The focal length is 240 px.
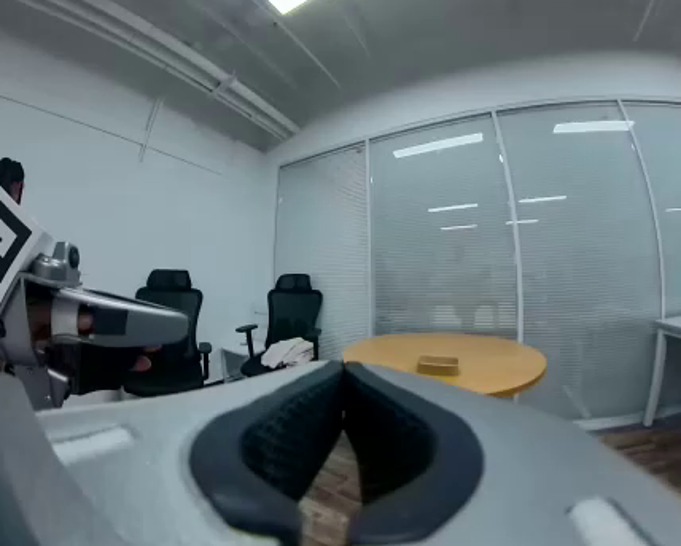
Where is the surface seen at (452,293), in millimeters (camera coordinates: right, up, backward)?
(809, -163, -1655)

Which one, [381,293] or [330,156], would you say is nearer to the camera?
[381,293]

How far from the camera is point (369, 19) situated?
166.8cm

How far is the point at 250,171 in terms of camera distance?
2533 millimetres

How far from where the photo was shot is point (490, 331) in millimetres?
1511

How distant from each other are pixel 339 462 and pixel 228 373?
146.1 cm

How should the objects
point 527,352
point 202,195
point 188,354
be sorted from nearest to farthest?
point 527,352 < point 188,354 < point 202,195

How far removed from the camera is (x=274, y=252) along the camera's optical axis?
8.321 ft

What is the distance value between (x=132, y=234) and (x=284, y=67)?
2478 mm

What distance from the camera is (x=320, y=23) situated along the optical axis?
5.541 ft

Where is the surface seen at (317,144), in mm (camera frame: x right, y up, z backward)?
(-251, 1352, -2304)

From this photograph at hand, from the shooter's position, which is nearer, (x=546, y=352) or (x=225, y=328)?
(x=546, y=352)

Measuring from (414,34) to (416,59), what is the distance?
0.42 m

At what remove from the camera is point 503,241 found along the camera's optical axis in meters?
1.47

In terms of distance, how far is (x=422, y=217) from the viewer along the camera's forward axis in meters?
1.78

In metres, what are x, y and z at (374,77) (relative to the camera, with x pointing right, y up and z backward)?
(0.349, 2.008, -1.987)

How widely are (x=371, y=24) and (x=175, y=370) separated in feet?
11.97

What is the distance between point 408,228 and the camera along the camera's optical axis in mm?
1834

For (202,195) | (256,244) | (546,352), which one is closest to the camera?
(546,352)

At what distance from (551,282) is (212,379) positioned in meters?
2.91

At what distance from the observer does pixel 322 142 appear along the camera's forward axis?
89.75 inches

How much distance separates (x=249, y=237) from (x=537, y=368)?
2.59m

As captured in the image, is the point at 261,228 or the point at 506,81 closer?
the point at 506,81
